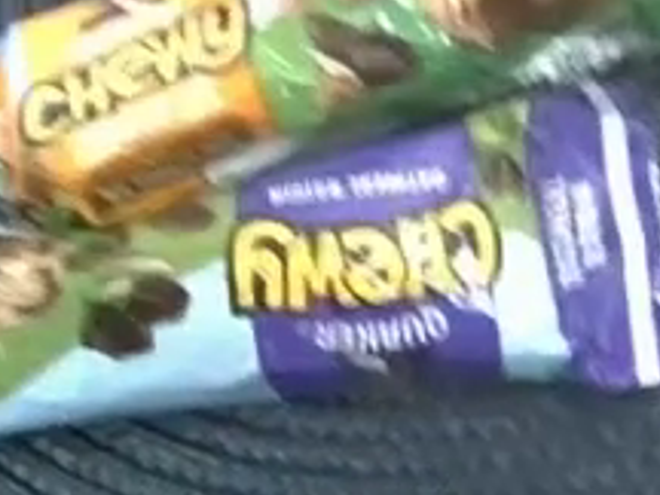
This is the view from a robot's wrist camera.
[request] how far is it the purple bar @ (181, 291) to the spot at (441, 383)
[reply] 1.4 in
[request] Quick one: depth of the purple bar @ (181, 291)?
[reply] 5.2 in
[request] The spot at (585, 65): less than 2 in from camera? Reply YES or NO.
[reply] NO
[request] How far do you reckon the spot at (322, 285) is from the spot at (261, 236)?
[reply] 0.4 in
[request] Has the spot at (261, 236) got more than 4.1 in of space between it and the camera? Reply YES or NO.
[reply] YES
